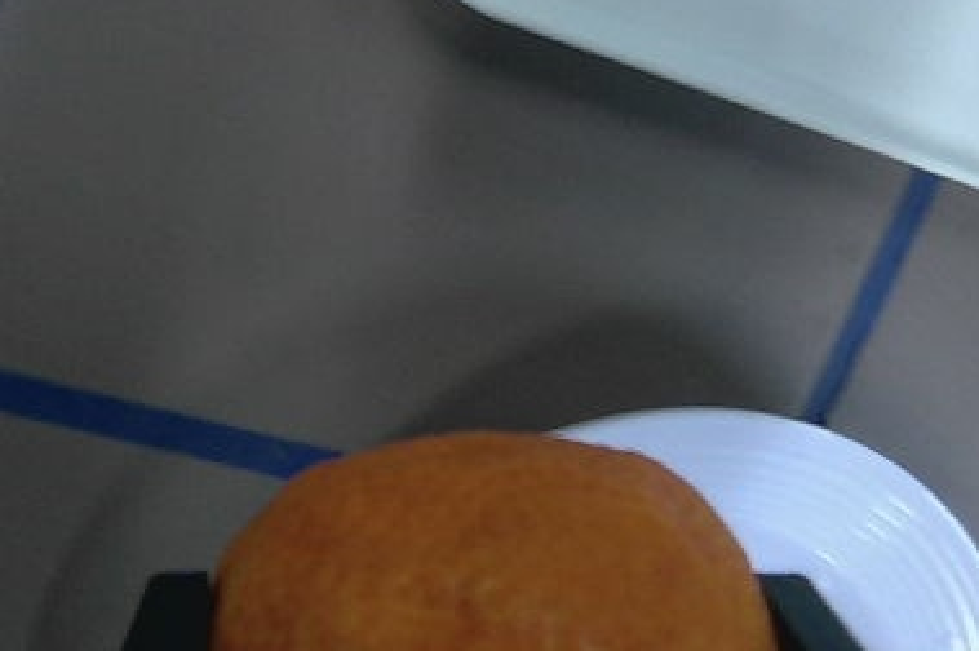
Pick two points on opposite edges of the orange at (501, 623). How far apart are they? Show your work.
Actual size ≈ 6.3 cm
Endpoints: (215, 623), (768, 623)
Apparent size = 768 - 215 = 553 px
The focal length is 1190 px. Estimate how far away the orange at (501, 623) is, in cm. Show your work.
Distance from the camera = focal length × actual size / apparent size = 1190 × 6.3 / 553 = 13.6 cm
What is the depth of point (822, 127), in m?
0.308
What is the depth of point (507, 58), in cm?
28.5
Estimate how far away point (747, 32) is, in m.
0.297
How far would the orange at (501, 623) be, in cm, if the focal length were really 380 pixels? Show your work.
Distance from the camera = focal length × actual size / apparent size = 380 × 6.3 / 553 = 4.3 cm
